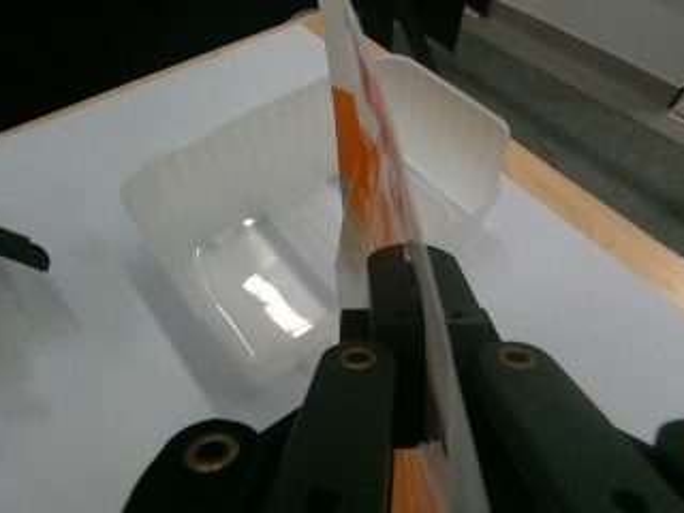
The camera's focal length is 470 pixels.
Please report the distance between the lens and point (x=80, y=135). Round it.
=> 0.45 m.
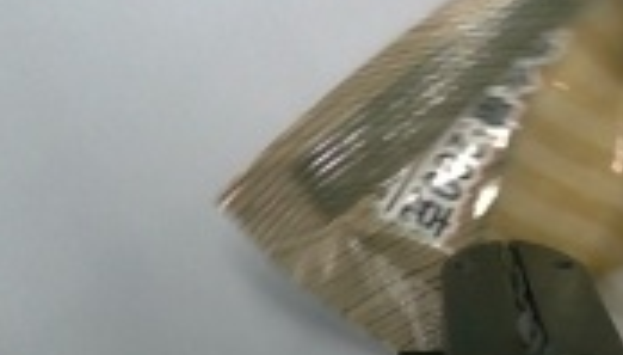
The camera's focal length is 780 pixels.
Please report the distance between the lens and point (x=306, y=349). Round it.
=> 0.10 m.
